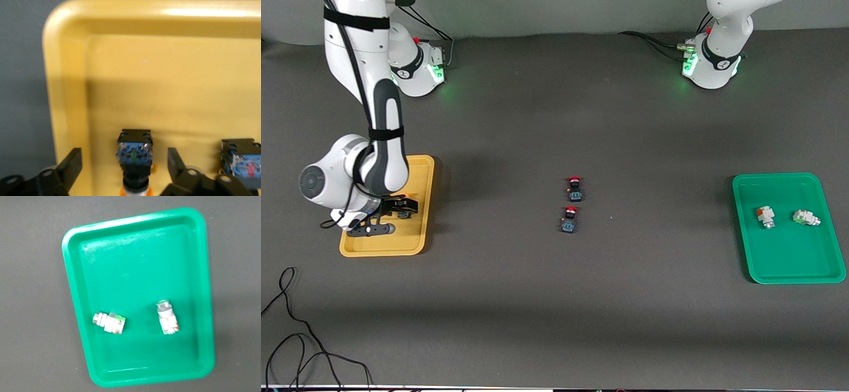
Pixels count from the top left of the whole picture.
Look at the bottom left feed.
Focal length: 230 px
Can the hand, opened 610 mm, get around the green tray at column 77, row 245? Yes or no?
Yes.

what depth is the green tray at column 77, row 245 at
460 mm.

